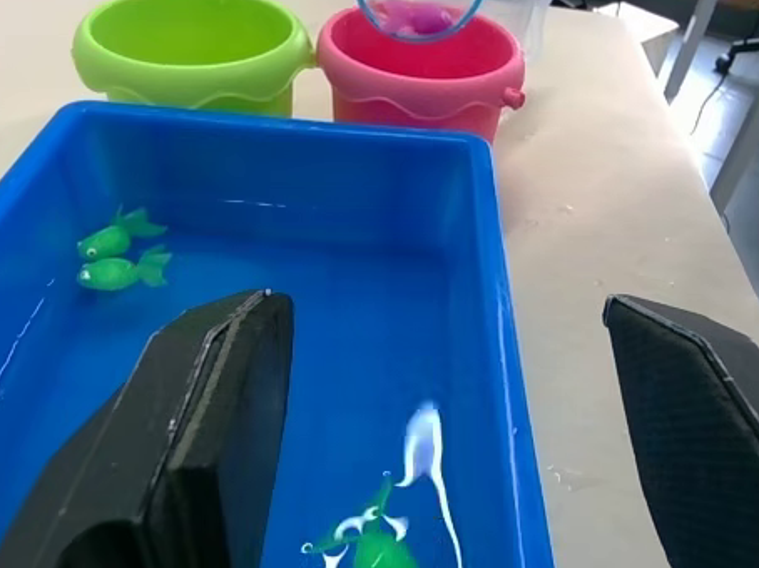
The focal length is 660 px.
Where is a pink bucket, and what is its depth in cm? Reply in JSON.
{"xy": [450, 84], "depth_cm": 35.2}
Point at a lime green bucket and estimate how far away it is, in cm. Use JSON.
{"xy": [234, 67], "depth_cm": 33.3}
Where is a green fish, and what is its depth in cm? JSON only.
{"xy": [111, 241], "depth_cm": 29.6}
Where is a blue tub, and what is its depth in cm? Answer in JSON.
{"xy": [427, 291], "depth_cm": 31.9}
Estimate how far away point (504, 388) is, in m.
0.196
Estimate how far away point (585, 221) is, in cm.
40.9
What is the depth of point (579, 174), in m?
0.456
